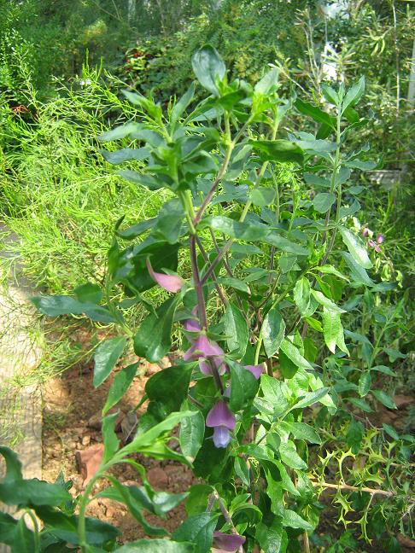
> For my lab report, what is the width of the plant stem @ (241, 218) in cm?
0.3 cm
> Longest side of the purple flower @ (220, 423) — how long?
[A] 6.4 cm
[B] 9.9 cm
[C] 4.1 cm
[C]
> Depth estimate for the green leaf @ (71, 308), please.
[A] 55.4 cm
[B] 81.6 cm
[C] 37.6 cm
[B]
> Next: overall length of the green leaf @ (71, 308).
[A] 4.6 cm
[B] 7.3 cm
[B]
> Looking at the purple flower @ (220, 423), how wide is it?
[A] 2.7 cm
[B] 1.4 cm
[C] 0.7 cm
[D] 0.3 cm
[A]
> dist the green leaf @ (71, 308) to the purple flower @ (220, 423)?
[A] 10.3 cm
[B] 30.7 cm
[C] 17.8 cm
[D] 6.0 cm
[C]
